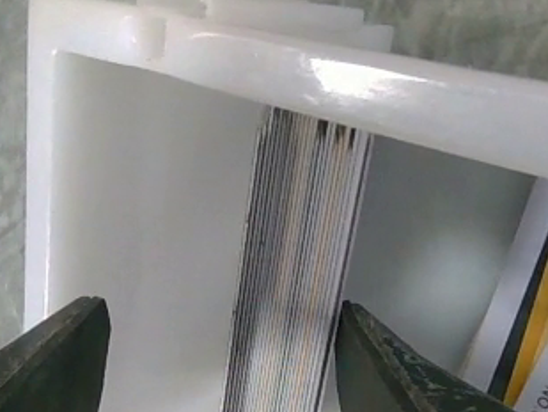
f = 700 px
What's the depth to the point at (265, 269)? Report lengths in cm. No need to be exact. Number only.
14
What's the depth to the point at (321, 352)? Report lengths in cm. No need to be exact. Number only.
14
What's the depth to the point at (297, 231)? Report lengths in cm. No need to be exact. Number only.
14
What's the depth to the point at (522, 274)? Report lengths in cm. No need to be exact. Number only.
15
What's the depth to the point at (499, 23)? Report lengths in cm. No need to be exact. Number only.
16
